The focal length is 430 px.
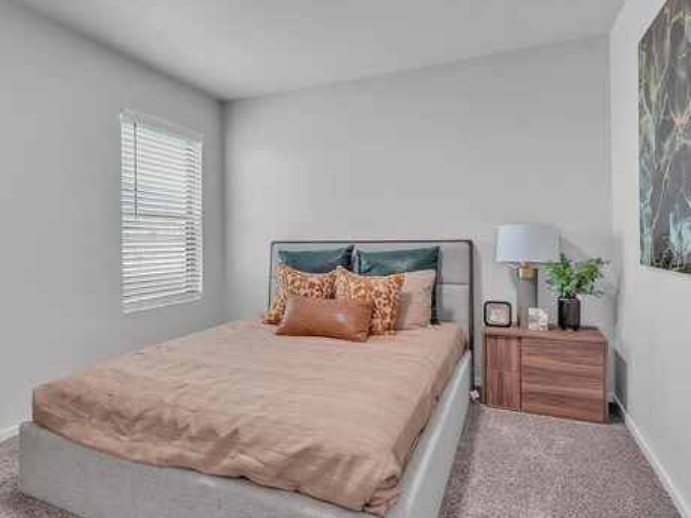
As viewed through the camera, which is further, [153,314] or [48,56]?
[153,314]

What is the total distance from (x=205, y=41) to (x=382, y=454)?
9.58ft

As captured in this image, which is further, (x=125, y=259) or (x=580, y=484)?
(x=125, y=259)

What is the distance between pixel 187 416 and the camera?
1.58m

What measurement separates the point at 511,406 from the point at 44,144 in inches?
137

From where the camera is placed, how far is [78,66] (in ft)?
9.15

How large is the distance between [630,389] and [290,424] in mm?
2324

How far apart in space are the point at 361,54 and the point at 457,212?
143cm

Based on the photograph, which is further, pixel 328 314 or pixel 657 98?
pixel 328 314

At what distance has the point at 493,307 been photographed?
10.8ft

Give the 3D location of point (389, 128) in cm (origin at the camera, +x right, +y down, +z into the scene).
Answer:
(37, -112, 368)

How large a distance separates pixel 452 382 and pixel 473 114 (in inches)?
81.7

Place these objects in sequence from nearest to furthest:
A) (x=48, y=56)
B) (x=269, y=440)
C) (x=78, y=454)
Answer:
(x=269, y=440), (x=78, y=454), (x=48, y=56)

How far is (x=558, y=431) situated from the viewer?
2728 mm

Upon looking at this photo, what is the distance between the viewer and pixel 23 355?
2.54 m

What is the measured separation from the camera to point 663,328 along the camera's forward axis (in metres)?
2.20

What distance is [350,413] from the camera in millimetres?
1554

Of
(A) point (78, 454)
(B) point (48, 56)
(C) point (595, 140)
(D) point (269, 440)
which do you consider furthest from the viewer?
(C) point (595, 140)

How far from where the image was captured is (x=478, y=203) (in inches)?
137

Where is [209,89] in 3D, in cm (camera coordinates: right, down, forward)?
(-128, -160, 392)

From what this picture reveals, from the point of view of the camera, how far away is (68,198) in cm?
277

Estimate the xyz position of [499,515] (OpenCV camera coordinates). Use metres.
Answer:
(0.63, 1.06, 1.90)

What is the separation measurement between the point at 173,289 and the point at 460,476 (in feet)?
8.97
